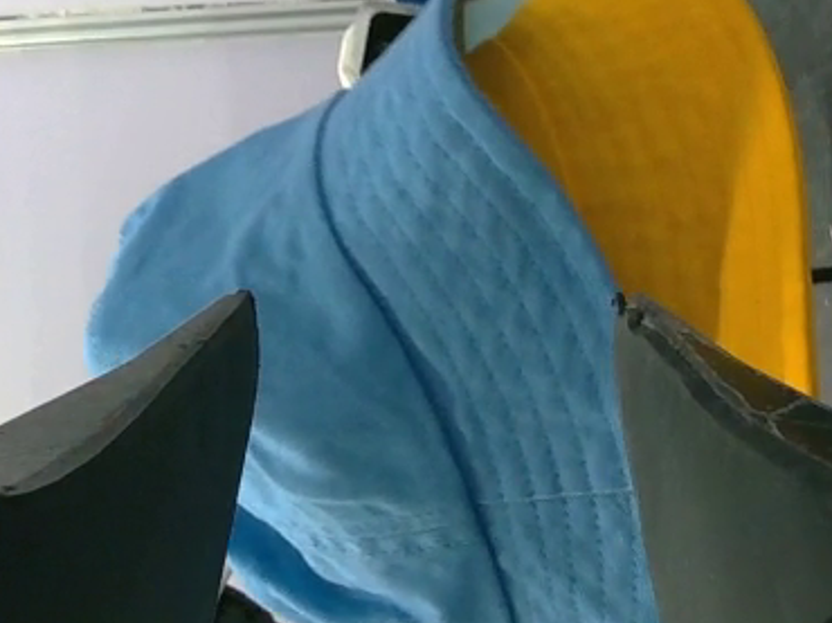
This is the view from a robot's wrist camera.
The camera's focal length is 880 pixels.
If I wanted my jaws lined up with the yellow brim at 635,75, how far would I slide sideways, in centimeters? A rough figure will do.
right by 5 cm
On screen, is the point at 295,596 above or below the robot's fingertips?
below
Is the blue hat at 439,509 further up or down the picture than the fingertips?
down
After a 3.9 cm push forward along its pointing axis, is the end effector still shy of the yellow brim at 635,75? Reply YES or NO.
YES
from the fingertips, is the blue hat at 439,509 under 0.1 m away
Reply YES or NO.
YES
